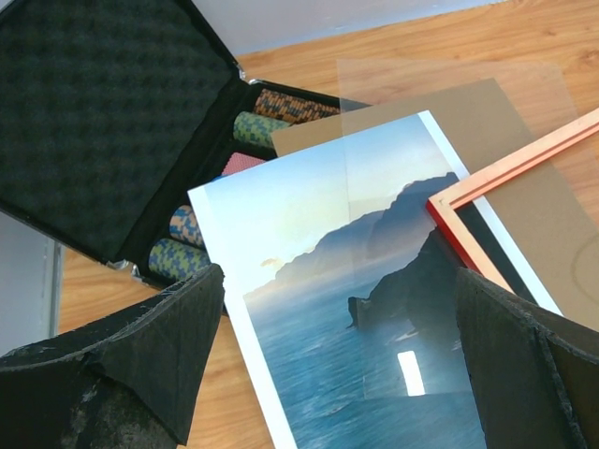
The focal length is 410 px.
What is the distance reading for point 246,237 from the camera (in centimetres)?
41.9

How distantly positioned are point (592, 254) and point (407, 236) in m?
0.200

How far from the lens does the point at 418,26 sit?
60.9cm

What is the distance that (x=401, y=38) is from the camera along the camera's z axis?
1.969 feet

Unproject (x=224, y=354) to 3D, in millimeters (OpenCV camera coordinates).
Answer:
(-76, 133, 424)

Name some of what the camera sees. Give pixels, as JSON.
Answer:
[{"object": "clear sheet", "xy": [498, 79]}]

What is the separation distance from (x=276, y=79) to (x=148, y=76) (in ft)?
0.640

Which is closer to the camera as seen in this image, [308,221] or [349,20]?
[308,221]

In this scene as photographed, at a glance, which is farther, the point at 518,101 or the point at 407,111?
the point at 518,101

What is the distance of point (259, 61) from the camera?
61.8 centimetres

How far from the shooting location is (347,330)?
37.6 centimetres

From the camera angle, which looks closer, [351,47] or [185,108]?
[185,108]

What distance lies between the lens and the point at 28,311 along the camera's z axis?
1.591 feet

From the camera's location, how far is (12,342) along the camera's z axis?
453 mm

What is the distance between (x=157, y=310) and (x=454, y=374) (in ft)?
1.078

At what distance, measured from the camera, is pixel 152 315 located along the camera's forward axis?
99mm

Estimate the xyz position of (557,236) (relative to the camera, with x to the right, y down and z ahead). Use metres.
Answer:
(0.278, 0.013, 0.408)

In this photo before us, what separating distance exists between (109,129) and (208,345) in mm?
362
